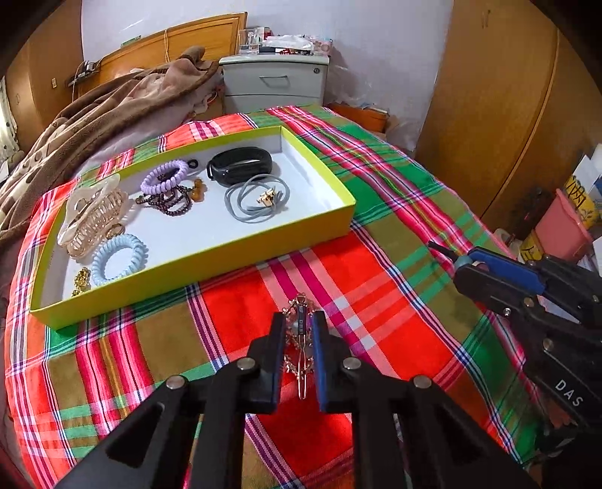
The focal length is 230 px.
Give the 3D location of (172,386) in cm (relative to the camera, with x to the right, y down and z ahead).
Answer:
(-4.4, 4.5, 6.3)

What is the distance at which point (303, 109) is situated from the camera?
0.358 m

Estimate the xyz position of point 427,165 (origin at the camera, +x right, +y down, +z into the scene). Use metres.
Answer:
(0.725, -0.517, 1.063)

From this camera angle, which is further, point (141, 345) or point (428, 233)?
point (428, 233)

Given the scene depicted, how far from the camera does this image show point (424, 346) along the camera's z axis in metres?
0.131

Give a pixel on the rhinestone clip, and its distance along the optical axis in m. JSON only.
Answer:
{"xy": [300, 320], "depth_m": 0.131}

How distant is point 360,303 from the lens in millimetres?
149

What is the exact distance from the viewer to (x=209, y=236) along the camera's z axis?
17.1 cm

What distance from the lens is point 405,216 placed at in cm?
20.2

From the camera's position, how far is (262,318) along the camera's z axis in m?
0.139

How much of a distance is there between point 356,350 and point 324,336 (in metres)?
0.048

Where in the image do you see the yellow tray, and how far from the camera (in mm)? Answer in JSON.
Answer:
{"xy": [211, 260], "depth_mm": 134}

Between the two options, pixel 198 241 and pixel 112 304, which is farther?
pixel 198 241

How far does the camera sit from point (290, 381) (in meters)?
0.117

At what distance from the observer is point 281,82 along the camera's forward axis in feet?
2.174

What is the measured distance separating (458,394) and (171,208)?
0.900 feet

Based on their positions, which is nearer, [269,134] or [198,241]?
[198,241]

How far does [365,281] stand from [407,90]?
1.342m

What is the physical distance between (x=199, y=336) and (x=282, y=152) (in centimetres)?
21.6
